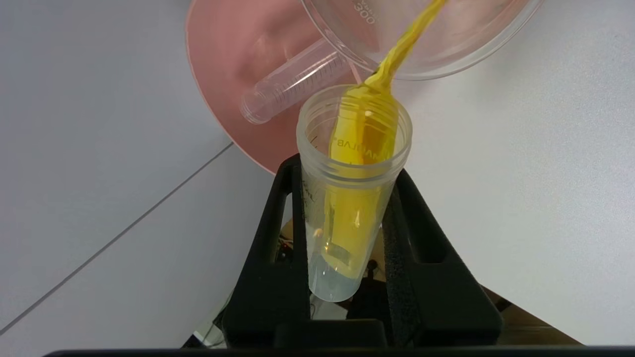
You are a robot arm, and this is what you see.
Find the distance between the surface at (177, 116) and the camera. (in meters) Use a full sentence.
The range from the camera to the surface at (177, 116) is 0.332 meters.
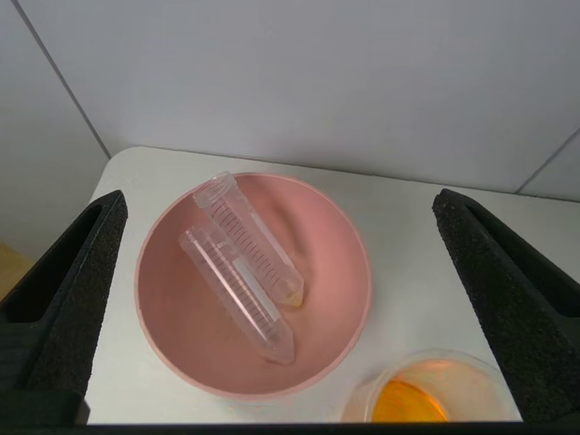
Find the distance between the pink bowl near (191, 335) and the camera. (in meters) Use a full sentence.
The range from the camera to the pink bowl near (191, 335) is 0.272 meters.
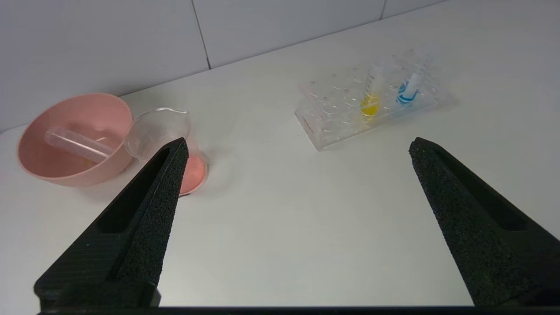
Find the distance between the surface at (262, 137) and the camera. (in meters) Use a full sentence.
The range from the camera to the surface at (262, 137) is 0.468 meters.
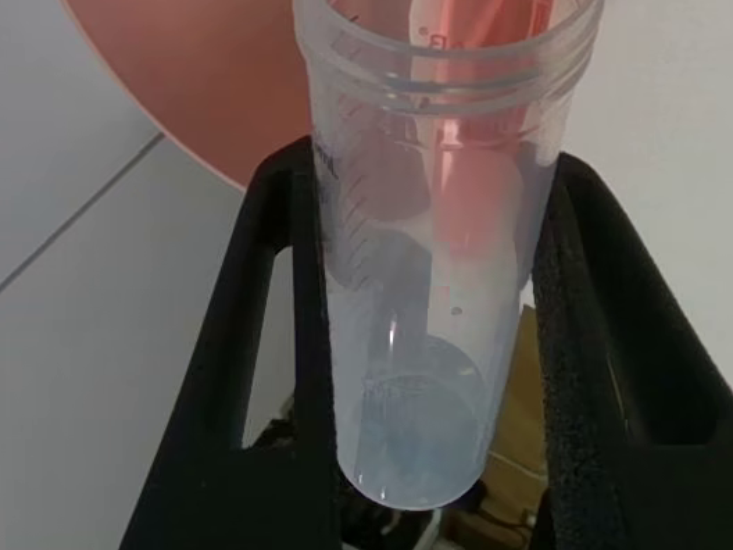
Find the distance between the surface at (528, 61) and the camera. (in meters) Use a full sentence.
The range from the camera to the surface at (528, 61) is 0.093 meters.
